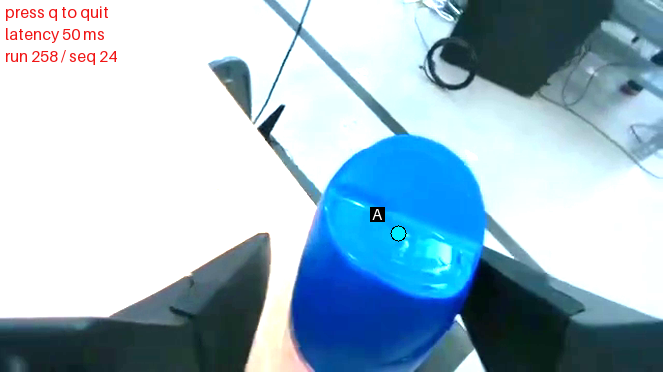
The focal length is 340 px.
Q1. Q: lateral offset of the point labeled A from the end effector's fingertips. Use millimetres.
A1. 6 right

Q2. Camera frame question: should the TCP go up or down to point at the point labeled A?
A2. up

